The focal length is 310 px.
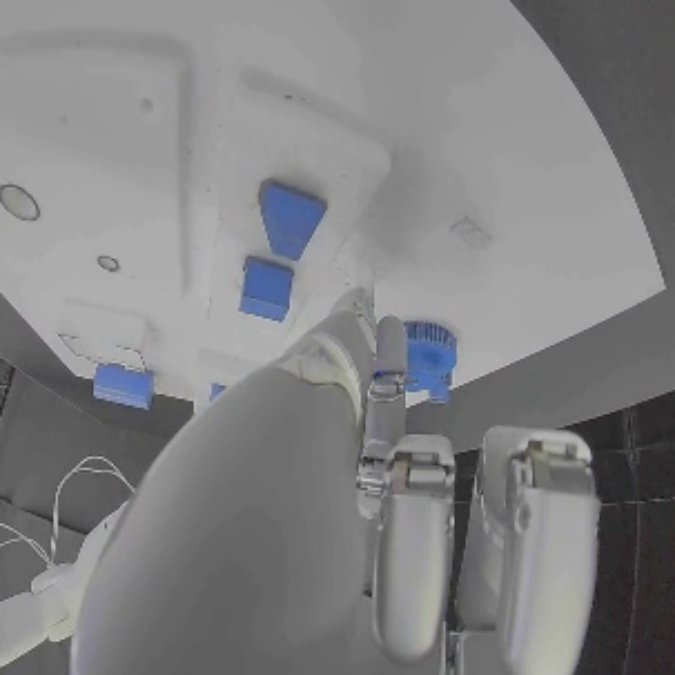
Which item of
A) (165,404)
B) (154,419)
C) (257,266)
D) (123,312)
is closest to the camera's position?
(257,266)

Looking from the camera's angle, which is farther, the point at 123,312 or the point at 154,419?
the point at 154,419

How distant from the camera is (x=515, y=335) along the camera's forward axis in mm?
182

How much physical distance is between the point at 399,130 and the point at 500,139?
0.035 meters

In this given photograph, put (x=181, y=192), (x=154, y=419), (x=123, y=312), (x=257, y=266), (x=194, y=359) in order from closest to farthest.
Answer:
(x=181, y=192) < (x=257, y=266) < (x=123, y=312) < (x=194, y=359) < (x=154, y=419)

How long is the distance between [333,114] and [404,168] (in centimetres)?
3.0

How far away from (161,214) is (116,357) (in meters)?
0.145

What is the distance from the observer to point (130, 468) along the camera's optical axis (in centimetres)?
97.3

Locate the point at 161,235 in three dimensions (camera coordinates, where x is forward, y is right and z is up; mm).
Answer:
(116, -75, 39)

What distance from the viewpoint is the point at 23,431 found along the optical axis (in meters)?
0.832

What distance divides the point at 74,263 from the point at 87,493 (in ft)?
4.603

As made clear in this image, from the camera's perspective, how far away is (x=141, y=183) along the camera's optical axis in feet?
0.308

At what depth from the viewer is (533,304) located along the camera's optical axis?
0.158 meters

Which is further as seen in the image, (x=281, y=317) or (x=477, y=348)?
(x=477, y=348)

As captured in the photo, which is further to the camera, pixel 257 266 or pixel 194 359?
pixel 194 359

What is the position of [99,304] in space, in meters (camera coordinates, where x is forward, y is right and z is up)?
(0.169, -0.164, 0.026)

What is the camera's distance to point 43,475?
2.775 ft

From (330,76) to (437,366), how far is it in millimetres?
151

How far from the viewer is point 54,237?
10.5 cm

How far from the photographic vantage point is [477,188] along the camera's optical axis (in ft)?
0.358

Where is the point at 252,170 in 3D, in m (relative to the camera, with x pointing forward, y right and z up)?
(0.097, -0.027, 0.047)

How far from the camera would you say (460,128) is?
9.1 centimetres

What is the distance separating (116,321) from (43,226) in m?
0.088
